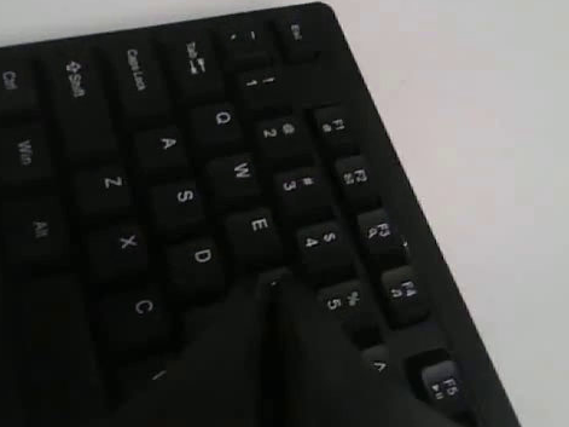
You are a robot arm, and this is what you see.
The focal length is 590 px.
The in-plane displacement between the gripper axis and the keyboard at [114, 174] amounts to 0.044 m left and 0.015 m up.
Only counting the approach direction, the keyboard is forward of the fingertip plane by 0.063 m.
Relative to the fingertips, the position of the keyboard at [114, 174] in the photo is higher.
